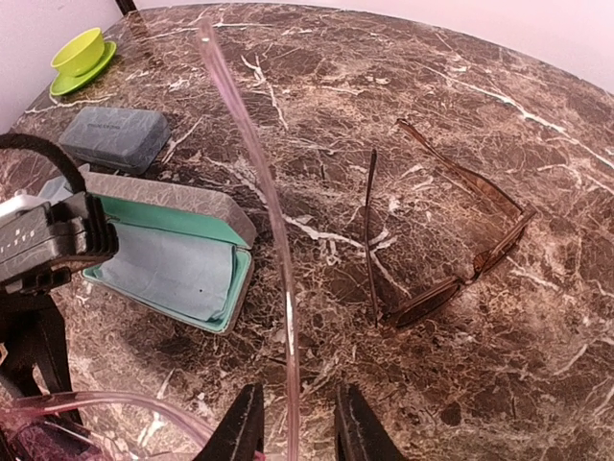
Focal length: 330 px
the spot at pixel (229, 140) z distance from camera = 0.324m.
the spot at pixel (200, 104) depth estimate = 0.362m.
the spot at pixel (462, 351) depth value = 0.203m.
